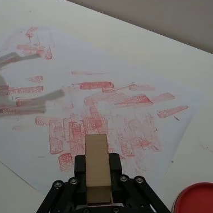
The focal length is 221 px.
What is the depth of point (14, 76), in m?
0.272
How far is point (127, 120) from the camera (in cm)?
23.5
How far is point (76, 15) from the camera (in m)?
0.403
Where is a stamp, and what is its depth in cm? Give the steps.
Pixel: (97, 158)
Opposite edges: (85, 169), (109, 168)
Size in pixels = √((109 - 85)² + (169 - 168)²) = 24 px
Physical size ≈ 1.7 cm
Depth = focal length · physical size / size in pixels = 221 · 1.7 / 24 = 15.7 cm
